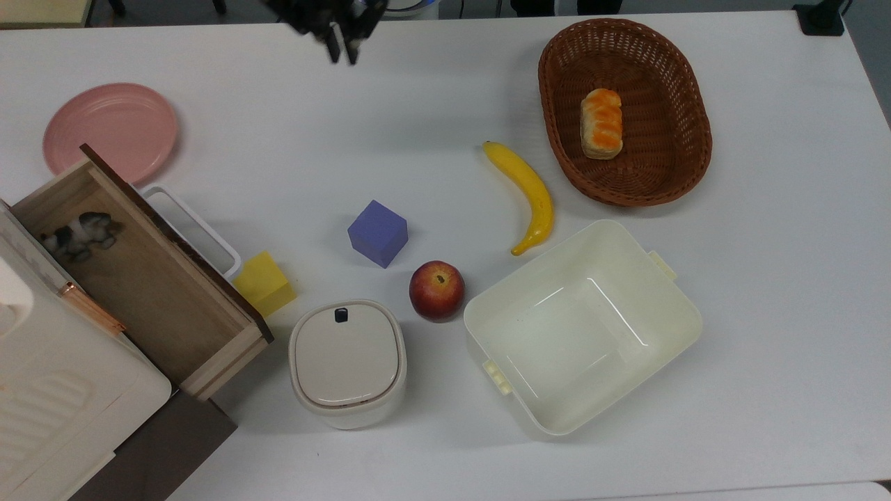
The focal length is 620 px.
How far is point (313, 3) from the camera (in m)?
0.598
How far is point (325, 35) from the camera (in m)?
0.649
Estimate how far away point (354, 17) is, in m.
0.639
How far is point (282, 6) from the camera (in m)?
0.616
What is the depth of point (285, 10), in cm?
61.9
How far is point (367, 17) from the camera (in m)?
0.609
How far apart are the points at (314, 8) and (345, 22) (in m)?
0.032
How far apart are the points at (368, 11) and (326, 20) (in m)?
0.067
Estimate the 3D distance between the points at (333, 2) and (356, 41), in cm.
6.6
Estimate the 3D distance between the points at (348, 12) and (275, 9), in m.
0.073
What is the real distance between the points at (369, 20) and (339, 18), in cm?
2.9
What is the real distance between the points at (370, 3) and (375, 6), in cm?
0.7
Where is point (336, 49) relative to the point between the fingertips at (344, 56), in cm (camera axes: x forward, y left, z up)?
-0.6, 0.8, 0.5
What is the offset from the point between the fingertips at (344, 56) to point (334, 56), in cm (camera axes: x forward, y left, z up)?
-1.1, 1.0, -0.3
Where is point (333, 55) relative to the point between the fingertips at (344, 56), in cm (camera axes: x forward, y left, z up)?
-1.4, 1.1, -0.4
